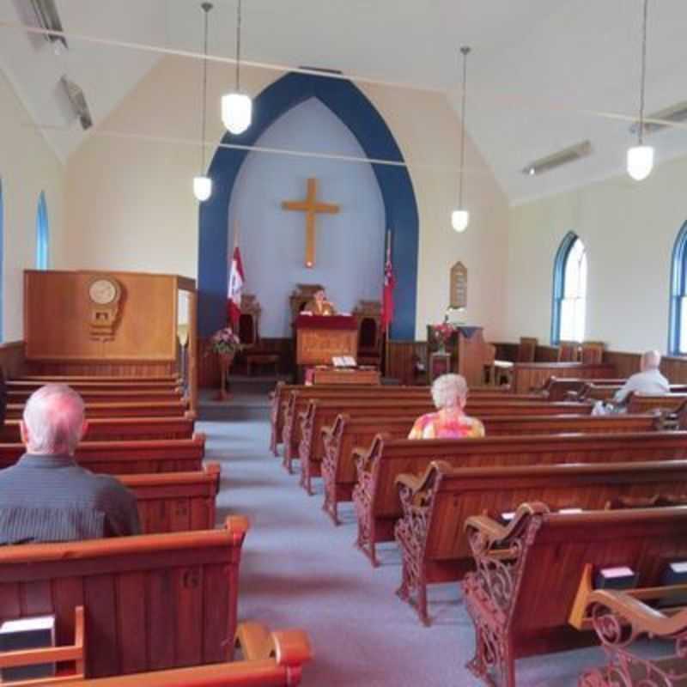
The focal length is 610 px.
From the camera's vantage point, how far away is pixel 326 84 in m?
10.3

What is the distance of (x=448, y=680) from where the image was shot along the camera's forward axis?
2242 millimetres

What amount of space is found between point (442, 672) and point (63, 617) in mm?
1421

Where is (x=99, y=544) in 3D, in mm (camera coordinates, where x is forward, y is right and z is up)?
(1522, -610, -501)

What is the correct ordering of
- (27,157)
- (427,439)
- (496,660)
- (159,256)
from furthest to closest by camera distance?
(159,256), (27,157), (427,439), (496,660)

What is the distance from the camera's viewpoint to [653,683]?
1.49 metres

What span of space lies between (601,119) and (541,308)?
3508 millimetres

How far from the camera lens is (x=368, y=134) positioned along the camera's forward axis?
10578 millimetres

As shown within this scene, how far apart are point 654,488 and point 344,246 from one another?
8.79 metres

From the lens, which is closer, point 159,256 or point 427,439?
point 427,439

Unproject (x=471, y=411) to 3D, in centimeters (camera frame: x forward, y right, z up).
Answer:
(460, 97, -51)

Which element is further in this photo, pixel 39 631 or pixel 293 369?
pixel 293 369

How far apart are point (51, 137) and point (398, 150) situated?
221 inches

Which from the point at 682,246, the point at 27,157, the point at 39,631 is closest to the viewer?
the point at 39,631

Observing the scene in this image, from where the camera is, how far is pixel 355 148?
10844 mm

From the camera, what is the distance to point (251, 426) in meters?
7.41

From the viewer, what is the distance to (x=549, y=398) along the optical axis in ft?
19.5

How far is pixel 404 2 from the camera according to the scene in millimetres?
7629

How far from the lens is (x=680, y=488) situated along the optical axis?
9.09ft

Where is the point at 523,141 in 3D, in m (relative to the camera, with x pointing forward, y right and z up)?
(9.87, 2.91, 3.27)

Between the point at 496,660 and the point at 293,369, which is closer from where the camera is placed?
the point at 496,660

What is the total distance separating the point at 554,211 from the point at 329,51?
14.9 ft

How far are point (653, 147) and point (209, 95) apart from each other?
660 cm
